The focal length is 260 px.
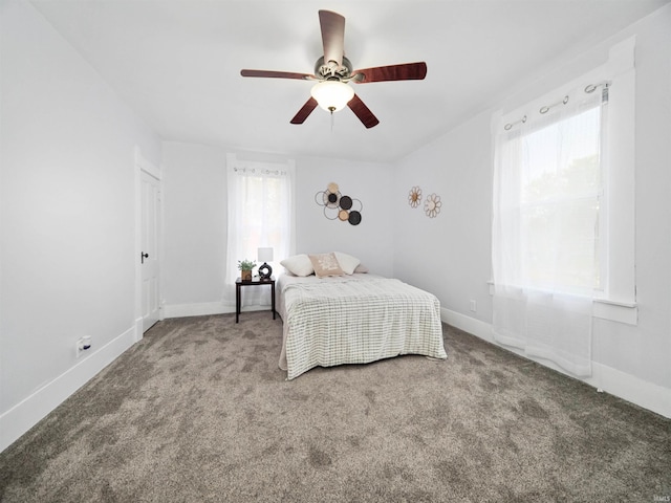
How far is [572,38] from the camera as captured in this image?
1.83 metres

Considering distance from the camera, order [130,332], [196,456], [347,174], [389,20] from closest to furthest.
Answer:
1. [196,456]
2. [389,20]
3. [130,332]
4. [347,174]

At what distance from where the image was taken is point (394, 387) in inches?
76.3

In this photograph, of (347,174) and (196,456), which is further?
(347,174)

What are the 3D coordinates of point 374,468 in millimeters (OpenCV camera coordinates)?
(188, 1040, 1232)

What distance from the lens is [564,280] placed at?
81.6 inches

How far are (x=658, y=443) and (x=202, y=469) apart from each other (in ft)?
7.74

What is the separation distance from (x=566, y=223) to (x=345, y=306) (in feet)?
6.21

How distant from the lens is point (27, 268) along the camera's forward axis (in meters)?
1.51

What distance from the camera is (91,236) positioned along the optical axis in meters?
2.09

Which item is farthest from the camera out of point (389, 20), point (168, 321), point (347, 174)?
point (347, 174)

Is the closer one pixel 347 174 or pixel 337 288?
pixel 337 288

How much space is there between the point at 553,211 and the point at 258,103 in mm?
2908

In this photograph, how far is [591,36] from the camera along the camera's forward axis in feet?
5.93

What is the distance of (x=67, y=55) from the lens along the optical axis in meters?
1.85

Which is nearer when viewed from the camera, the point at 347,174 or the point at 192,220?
the point at 192,220

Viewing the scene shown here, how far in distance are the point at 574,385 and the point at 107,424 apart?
318 centimetres

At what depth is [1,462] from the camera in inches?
49.1

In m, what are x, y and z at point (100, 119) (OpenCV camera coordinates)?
(-2.02, -1.13, 2.21)

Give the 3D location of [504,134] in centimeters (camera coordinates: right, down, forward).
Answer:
(167, -115, 254)

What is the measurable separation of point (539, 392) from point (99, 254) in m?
3.63

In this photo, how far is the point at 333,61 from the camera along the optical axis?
1682 mm

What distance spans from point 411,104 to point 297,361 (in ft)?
8.94
